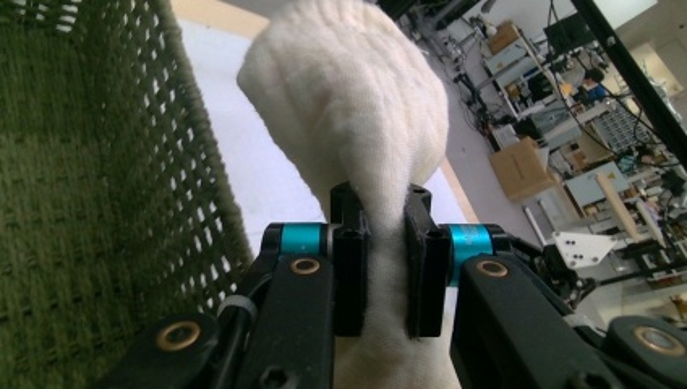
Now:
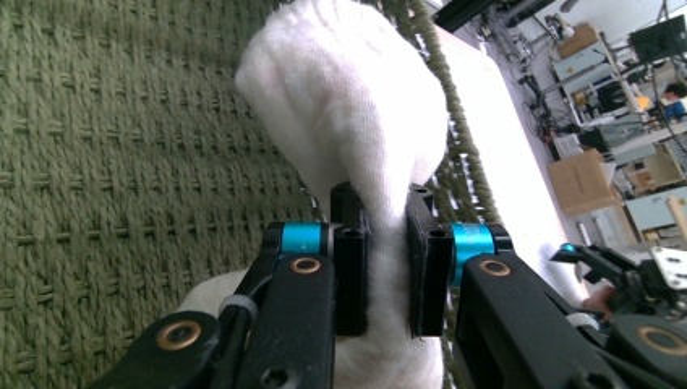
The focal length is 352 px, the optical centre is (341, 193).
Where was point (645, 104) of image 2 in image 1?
[569, 90]
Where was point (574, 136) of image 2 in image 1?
[510, 127]
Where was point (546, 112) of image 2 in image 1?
[483, 107]
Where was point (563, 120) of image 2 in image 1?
[498, 113]
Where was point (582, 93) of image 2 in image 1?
[514, 85]
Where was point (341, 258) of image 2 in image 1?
on the gripper
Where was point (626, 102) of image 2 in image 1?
[552, 91]
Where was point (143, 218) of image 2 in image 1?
out of view
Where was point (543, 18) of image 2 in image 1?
[468, 19]
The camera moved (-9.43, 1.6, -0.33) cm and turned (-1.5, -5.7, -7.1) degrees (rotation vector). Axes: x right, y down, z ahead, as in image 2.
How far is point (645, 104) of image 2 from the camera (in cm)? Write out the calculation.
Match in image 1: (569, 90)
Lens distortion: small
Corrected for the turn = (569, 90) rotated by (1.5, 5.7, 7.1) degrees = (637, 105)
Shift in x = 637 - 645 = -8 px, too small to triangulate
Estimated depth ≈ 337.2 cm
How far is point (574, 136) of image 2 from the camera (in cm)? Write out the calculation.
Match in image 1: (510, 127)
Lens distortion: small
Corrected for the turn = (510, 127) rotated by (1.5, 5.7, 7.1) degrees = (564, 138)
Shift in x = 564 - 574 = -10 px
Pixels from centre = 564 - 341 = 223 px
Depth = (focal length × move right - pixels from centre × move ahead) / shift = (352 × (-9.43) - 223 × (-0.33)) / (-10) = (-3319.36 - (-73.59)) / (-10) = -3245.77 / (-10) = 324.6 cm
